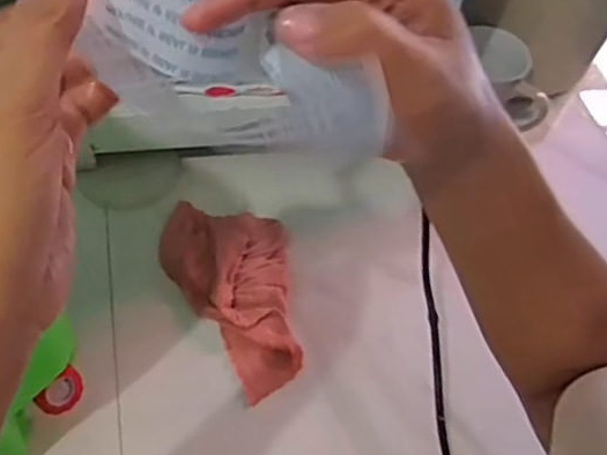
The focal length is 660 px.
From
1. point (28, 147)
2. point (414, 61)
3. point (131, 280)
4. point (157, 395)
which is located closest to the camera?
point (28, 147)

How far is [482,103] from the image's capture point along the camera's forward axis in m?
0.247

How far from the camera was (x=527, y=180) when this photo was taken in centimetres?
28.5

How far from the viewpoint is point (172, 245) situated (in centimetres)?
61.8

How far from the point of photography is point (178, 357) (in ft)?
1.863

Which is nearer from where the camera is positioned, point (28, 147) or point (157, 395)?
point (28, 147)

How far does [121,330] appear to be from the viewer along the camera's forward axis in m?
0.575

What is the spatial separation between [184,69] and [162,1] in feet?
0.081

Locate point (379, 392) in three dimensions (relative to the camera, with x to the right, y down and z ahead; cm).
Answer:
(6.1, 14.3, 58.6)

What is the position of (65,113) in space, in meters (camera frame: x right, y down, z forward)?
(-0.091, -0.043, 0.238)

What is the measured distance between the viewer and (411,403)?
0.581 metres

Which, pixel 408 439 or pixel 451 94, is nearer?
pixel 451 94

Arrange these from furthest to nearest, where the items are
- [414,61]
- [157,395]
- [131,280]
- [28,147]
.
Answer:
[131,280] → [157,395] → [414,61] → [28,147]

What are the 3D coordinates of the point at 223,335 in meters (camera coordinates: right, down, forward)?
(-0.074, 0.096, 0.580)

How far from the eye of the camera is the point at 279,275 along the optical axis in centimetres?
62.0

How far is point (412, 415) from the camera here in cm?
57.6

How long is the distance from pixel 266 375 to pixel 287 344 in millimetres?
33

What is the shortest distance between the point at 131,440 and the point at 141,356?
73 mm

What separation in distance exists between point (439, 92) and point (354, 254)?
0.437 metres

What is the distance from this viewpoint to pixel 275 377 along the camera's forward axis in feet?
1.875

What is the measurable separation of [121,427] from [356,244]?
0.282m

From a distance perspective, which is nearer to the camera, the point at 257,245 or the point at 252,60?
the point at 252,60

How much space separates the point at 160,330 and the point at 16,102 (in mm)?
429
